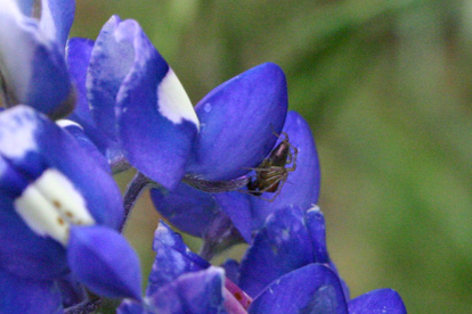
In the real world, how long is the bluebonnet flower at (168, 114)?
0.014 m
Estimate the true distance between the bluebonnet flower at (168, 114) and the blue flower petal with white patch at (29, 192).
0.012 m
What is the depth value of the blue flower petal with white patch at (29, 192)?
0.074 m
